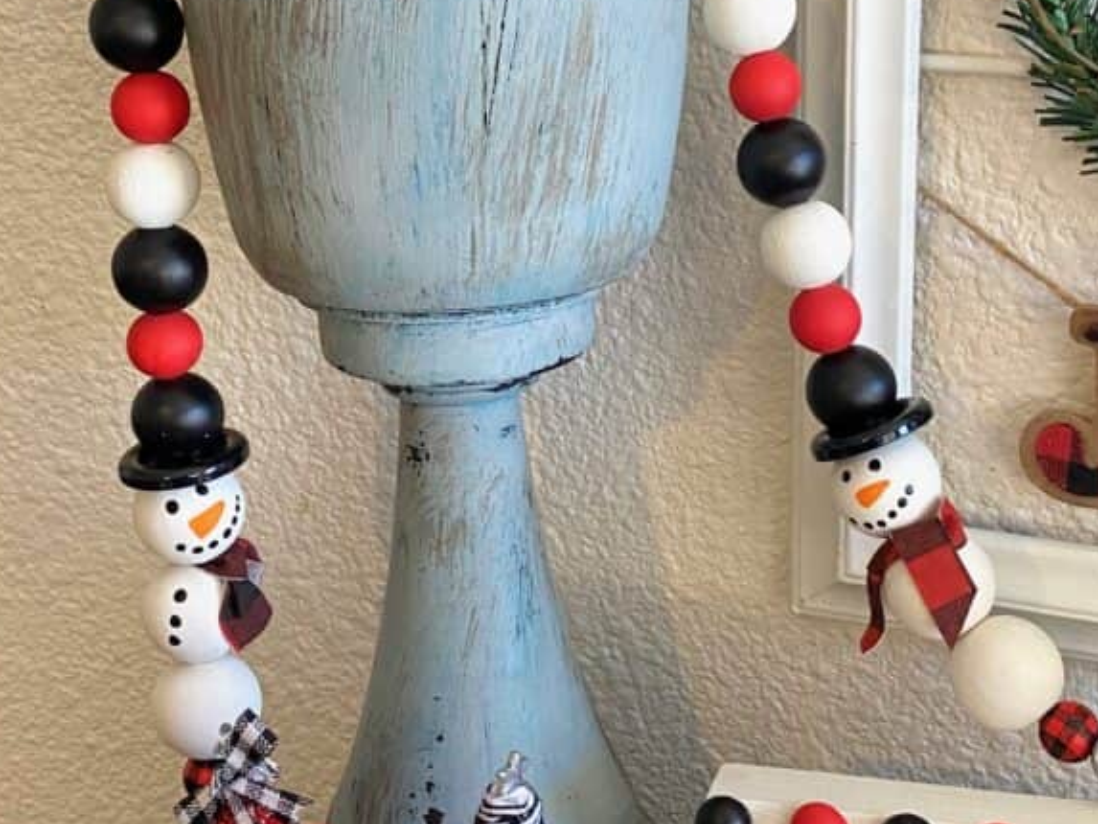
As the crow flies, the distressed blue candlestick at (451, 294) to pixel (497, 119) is 61 mm.
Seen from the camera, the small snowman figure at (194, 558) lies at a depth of 892 mm.
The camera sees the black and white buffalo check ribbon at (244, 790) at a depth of 879 mm.
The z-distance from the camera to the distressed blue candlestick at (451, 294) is 858 mm.
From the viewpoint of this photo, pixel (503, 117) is 835 mm away.
